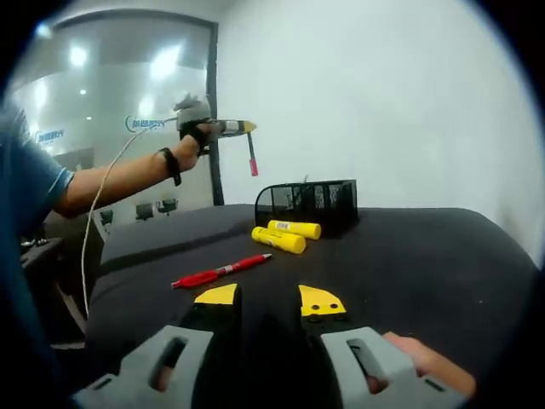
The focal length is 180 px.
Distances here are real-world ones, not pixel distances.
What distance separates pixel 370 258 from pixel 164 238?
456 millimetres

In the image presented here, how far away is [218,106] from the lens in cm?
102.1

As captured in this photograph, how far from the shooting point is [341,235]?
319mm

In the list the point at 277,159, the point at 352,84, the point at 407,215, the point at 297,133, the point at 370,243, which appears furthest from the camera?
the point at 277,159

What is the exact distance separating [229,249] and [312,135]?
1.708 ft

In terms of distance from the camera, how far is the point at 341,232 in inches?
13.34

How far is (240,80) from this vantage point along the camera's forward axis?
2.767 ft

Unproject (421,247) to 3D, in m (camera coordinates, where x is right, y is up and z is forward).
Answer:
(0.229, -0.066, 0.195)

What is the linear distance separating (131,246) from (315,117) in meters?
0.72

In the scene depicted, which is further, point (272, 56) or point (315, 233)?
point (272, 56)

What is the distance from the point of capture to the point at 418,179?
0.40 metres

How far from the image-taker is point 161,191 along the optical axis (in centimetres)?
86.4

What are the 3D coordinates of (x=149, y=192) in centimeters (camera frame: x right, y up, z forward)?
(-65.5, 6.3, 81.3)

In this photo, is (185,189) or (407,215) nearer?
(407,215)

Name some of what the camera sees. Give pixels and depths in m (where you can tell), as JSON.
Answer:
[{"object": "black table", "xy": [409, 256], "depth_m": 0.185}, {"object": "white wall", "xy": [383, 102], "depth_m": 0.420}, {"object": "black mesh holder", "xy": [308, 203]}, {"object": "held red pen", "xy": [252, 159]}]

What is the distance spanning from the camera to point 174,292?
17.1 cm

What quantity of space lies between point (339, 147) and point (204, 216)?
56.7cm

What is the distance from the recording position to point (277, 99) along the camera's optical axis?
2.309 feet
